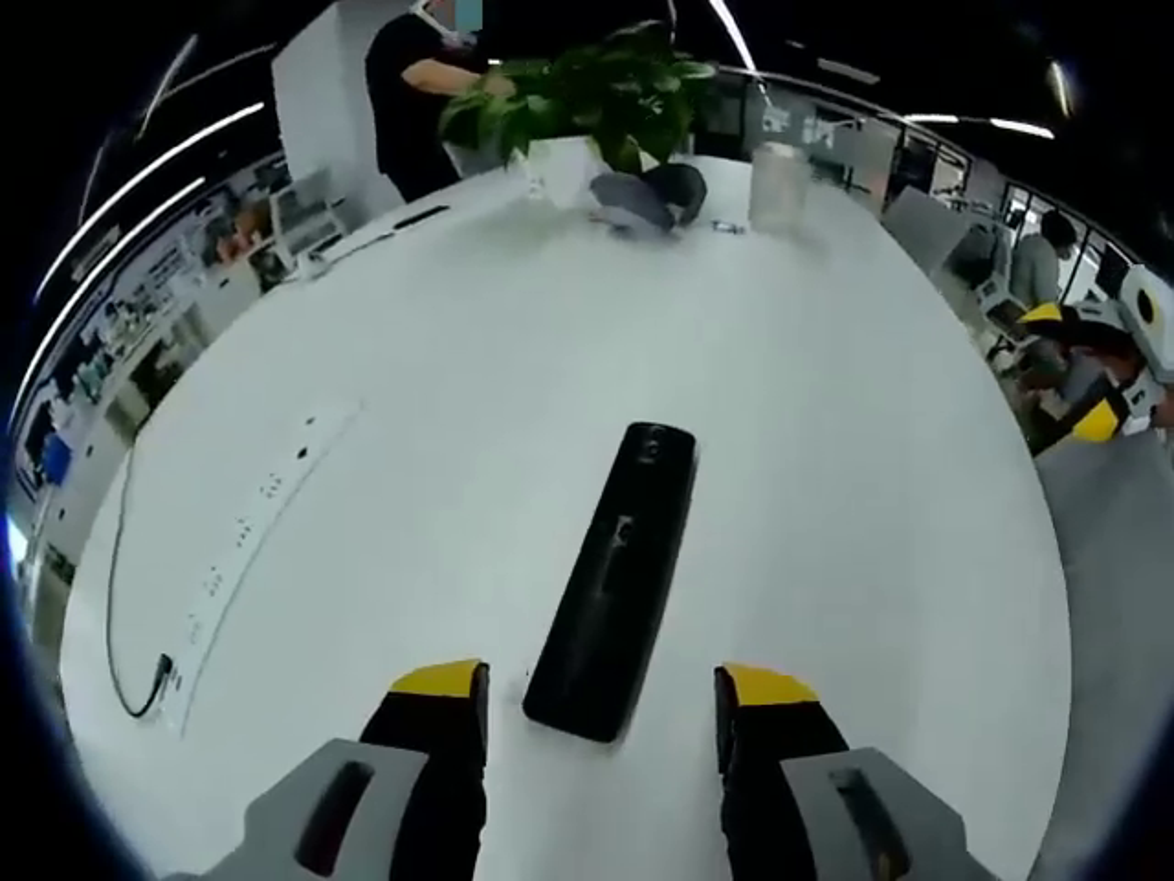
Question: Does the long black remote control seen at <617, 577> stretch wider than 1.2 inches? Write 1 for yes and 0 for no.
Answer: 1

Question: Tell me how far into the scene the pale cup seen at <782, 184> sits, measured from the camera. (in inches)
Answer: 14.7 inches

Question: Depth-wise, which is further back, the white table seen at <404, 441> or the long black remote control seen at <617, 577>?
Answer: The white table

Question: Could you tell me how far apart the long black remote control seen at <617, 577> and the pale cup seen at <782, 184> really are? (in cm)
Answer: 53.1 centimeters

